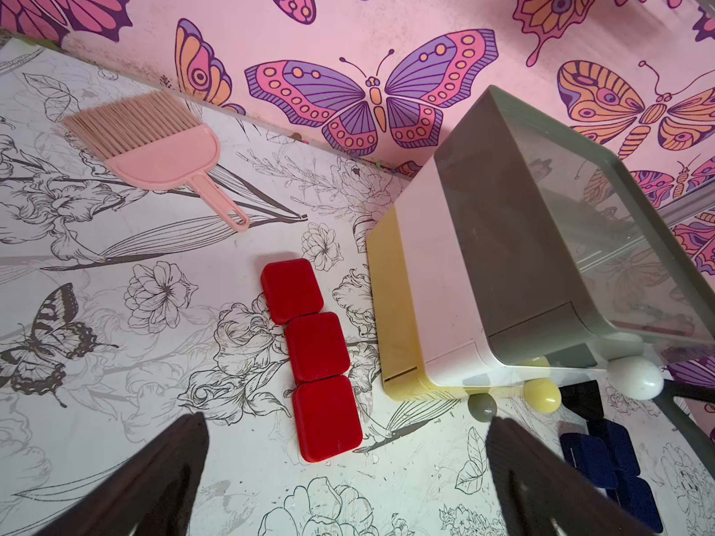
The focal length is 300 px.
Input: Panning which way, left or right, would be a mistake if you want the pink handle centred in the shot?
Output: Right
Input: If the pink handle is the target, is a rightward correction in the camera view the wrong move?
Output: Yes
